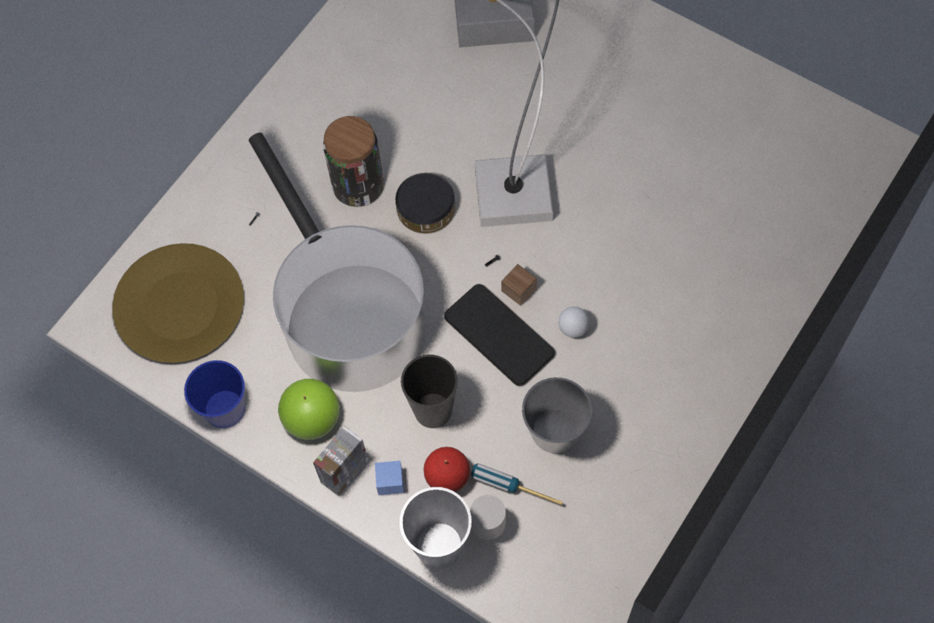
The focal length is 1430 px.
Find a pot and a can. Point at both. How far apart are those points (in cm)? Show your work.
Pot: pixel (345, 297), depth ≈ 200.6 cm
Can: pixel (425, 203), depth ≈ 203.0 cm
Offset across the image ≈ 17.4 cm
Depth offset = 203.0 − 200.6 = 2.4 cm
Total distance = √(offset across the image² + depth offset²) = √(17.4² + 2.4²) = 17.6 cm
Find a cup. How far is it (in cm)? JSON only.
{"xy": [435, 526], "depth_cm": 186.5}
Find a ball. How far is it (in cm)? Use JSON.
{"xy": [573, 322], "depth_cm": 194.1}
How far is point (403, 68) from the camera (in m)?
2.168
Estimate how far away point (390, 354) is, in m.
1.870
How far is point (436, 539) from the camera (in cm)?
185.8
